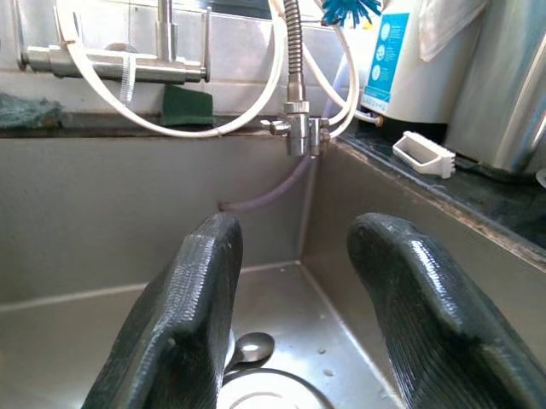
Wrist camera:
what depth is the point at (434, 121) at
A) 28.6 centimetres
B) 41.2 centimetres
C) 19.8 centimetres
B) 41.2 centimetres
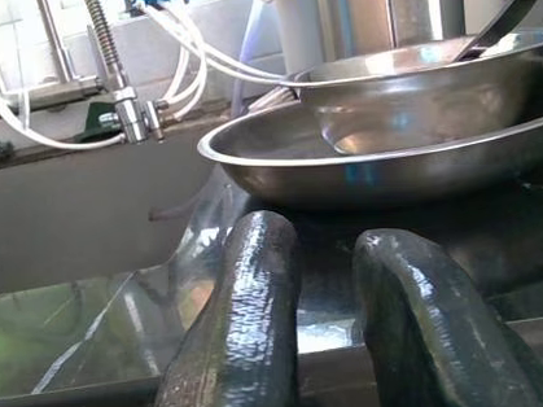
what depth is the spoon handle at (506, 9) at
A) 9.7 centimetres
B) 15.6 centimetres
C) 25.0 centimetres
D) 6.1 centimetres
C) 25.0 centimetres
